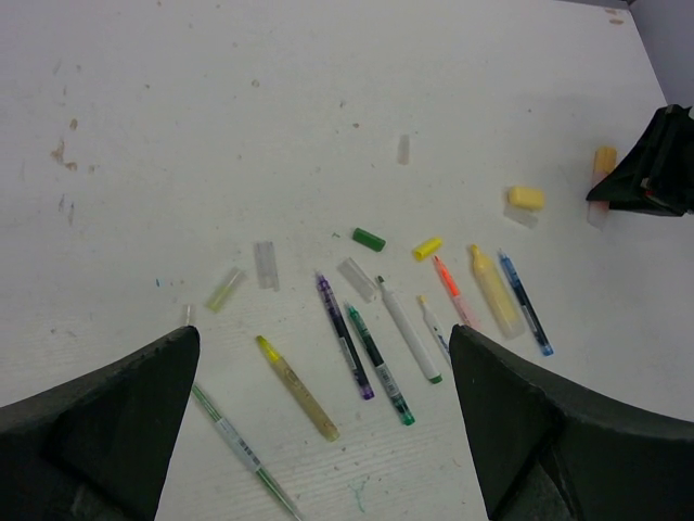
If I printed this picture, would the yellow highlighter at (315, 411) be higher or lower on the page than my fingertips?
Lower
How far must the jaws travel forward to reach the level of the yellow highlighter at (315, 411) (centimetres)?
5.9 centimetres
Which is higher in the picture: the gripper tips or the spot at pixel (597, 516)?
The gripper tips
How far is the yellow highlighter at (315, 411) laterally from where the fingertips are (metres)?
Left by 0.023 metres
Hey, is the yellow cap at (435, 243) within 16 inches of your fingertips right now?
Yes
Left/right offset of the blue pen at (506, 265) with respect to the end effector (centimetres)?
Right by 17.5 centimetres
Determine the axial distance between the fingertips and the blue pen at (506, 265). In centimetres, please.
22.0 centimetres
